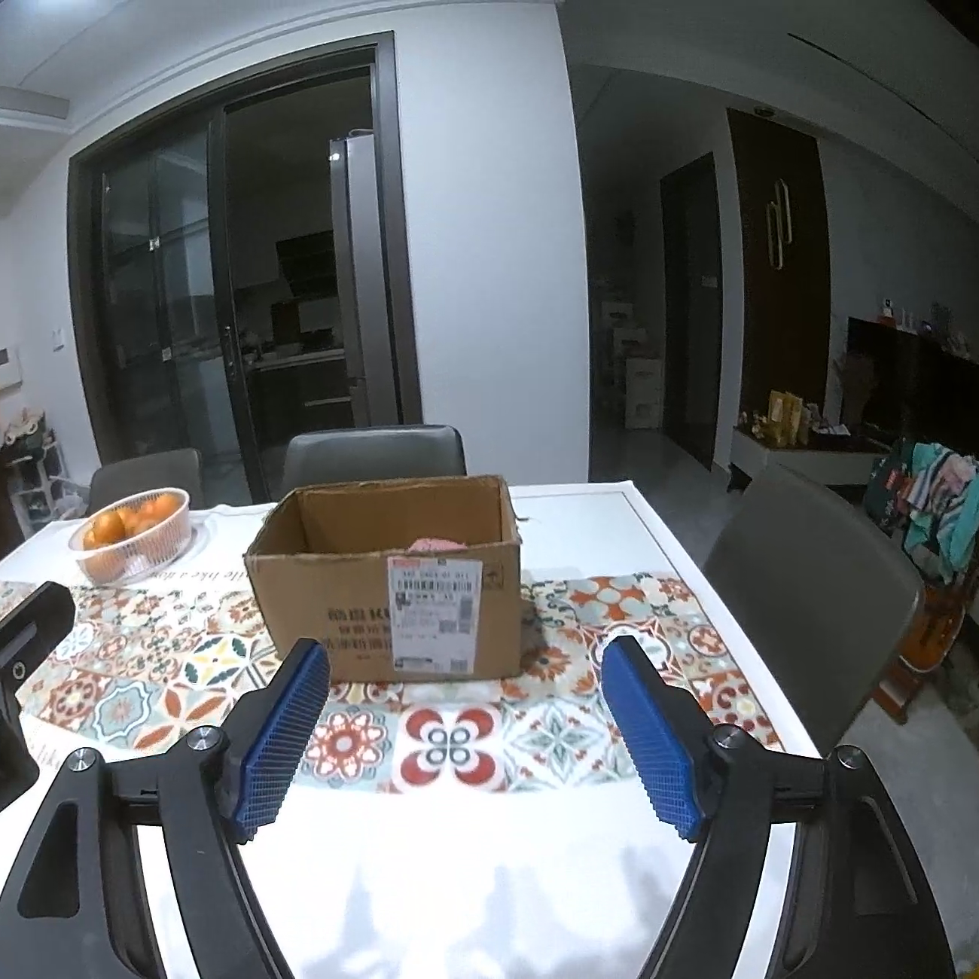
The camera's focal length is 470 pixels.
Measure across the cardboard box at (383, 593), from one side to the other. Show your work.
True span ≈ 20.3 cm
Edges: (380, 481), (386, 681)
Apparent span = √((386 - 380)² + (681 - 481)²) = 200 px
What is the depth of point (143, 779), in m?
0.062
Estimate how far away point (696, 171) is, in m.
2.066
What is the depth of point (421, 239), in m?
1.308
